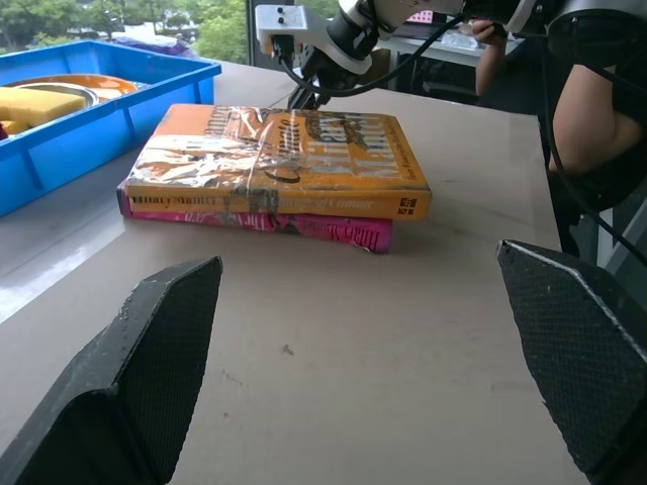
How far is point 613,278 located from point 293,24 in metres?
0.365

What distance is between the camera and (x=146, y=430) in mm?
63

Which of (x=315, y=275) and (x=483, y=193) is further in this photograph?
(x=483, y=193)

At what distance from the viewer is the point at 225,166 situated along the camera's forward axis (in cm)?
31.0

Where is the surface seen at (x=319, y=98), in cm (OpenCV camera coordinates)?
(-0.4, -15.4, 42.3)

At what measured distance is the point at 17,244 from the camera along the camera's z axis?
289mm

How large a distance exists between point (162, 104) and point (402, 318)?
1.138 ft

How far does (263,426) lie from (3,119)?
38.6 centimetres

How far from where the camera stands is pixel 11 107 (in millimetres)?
369

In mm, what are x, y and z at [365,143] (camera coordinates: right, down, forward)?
(36, -87, 349)

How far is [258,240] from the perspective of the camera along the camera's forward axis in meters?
0.309

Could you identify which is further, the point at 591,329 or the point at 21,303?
the point at 21,303

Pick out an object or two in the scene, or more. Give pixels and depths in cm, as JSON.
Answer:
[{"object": "person", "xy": [596, 112], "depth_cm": 65.8}]

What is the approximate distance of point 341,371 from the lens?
218 mm

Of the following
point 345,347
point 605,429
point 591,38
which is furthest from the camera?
point 591,38

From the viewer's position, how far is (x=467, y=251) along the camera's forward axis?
0.313m

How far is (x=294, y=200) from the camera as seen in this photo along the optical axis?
290 millimetres

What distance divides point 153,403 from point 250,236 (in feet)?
0.825
